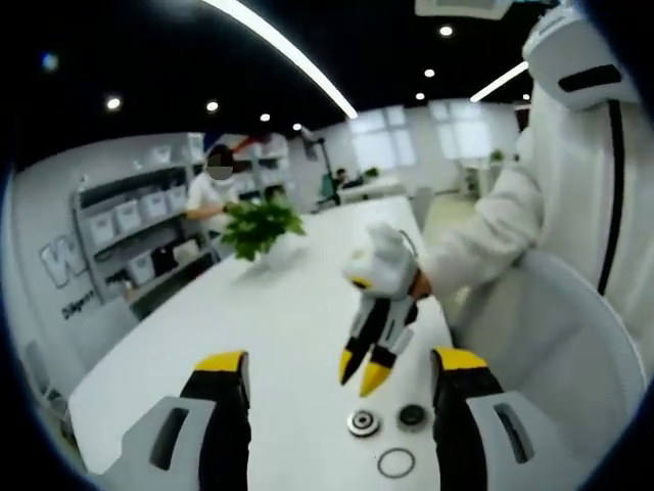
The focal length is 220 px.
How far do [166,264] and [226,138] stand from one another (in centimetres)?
250.5

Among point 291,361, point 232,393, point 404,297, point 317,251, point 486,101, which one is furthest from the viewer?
point 486,101

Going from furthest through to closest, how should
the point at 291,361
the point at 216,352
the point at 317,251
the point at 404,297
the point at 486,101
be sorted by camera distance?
the point at 486,101 → the point at 317,251 → the point at 216,352 → the point at 291,361 → the point at 404,297

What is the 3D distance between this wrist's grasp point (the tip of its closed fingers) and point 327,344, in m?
0.324

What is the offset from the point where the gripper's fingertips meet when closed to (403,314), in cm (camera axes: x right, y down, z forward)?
(7.5, 1.4, 11.6)

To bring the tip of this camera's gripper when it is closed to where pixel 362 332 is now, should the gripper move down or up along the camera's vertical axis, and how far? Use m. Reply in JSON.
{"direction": "down", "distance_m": 0.047}

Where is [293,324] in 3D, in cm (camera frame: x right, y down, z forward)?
(-9.9, 17.9, 50.3)

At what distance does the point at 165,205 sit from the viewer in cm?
168.3

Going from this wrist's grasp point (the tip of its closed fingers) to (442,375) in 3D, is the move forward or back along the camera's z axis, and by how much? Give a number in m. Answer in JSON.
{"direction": "back", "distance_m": 0.035}

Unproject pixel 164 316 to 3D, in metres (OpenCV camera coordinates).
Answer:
(-0.738, 0.283, 0.694)

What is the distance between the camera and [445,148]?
400.0 centimetres

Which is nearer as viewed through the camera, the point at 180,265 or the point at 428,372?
the point at 428,372

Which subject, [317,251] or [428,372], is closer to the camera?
[428,372]

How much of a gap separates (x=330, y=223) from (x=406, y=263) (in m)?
1.237

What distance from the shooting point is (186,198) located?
1945 millimetres

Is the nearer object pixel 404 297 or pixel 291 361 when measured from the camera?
pixel 404 297

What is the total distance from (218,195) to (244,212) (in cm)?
79.2

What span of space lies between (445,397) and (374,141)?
5043 mm

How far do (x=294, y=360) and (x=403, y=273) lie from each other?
0.956 ft

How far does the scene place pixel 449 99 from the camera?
11.542ft

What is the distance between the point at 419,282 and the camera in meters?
0.256

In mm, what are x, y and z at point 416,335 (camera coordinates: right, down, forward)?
(155, 159, 369)

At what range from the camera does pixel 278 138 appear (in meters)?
4.156

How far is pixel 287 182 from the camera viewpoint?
420.9cm

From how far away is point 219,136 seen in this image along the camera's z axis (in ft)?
9.753

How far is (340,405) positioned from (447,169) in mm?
5103

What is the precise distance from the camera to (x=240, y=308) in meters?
0.640
